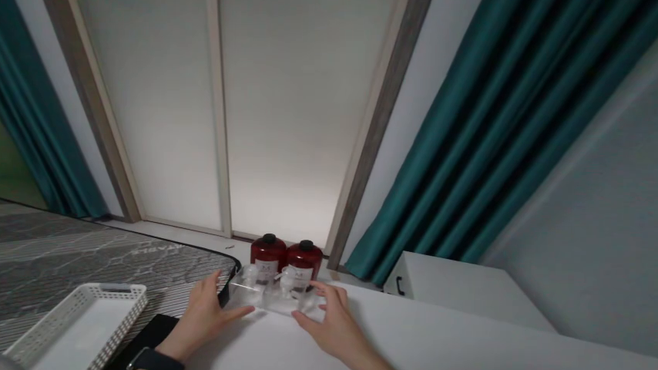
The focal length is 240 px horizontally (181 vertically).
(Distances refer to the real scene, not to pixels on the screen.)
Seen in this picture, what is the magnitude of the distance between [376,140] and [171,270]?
1073 millimetres

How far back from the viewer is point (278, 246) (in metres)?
0.461

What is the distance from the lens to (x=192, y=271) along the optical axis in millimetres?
689

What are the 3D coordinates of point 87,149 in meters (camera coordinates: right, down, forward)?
(-1.710, -0.357, 1.473)

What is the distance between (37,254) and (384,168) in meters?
1.445

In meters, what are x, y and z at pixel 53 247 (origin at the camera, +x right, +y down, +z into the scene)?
(-1.038, 0.302, 0.692)

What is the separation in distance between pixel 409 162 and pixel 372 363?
3.066ft

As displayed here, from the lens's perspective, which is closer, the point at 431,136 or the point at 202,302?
the point at 202,302

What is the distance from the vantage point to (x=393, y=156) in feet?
3.765

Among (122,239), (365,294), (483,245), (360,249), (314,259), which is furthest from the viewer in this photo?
(360,249)

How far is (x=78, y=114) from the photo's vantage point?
1.334m

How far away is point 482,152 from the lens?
1017 mm

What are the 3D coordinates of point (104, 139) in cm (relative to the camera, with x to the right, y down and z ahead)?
(-152.0, -42.2, 144.2)

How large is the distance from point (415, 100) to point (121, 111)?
5.448ft

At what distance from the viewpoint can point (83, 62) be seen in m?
1.224

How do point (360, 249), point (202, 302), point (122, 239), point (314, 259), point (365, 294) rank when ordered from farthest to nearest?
point (360, 249) → point (122, 239) → point (365, 294) → point (314, 259) → point (202, 302)

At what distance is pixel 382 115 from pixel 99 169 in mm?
1967

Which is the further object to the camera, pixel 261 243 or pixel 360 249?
pixel 360 249

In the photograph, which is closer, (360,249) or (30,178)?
(360,249)

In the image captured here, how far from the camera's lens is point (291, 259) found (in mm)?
447

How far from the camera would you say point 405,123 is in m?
1.078

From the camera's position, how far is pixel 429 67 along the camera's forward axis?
0.990 m

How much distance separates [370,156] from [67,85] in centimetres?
181.4
